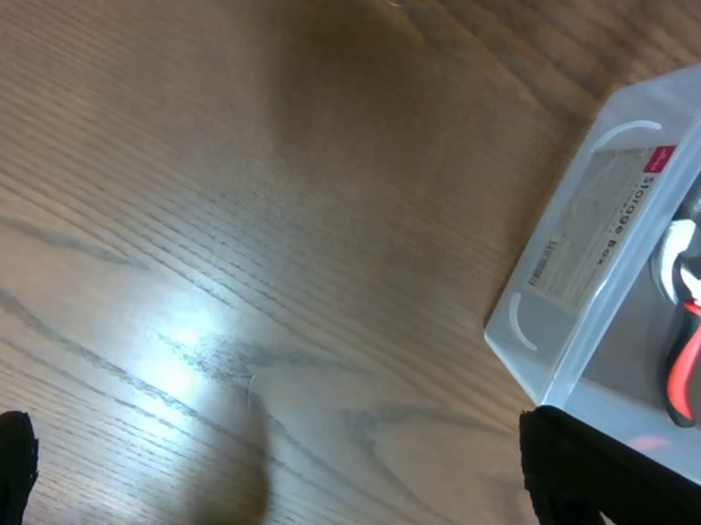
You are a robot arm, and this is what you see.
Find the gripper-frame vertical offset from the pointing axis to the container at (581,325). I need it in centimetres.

down: 3.4 cm

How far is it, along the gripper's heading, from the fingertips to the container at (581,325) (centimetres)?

8.9 cm

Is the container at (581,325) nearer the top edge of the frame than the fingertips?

yes

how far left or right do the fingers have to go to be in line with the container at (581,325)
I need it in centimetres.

right: 11.6 cm

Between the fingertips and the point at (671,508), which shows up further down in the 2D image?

the point at (671,508)

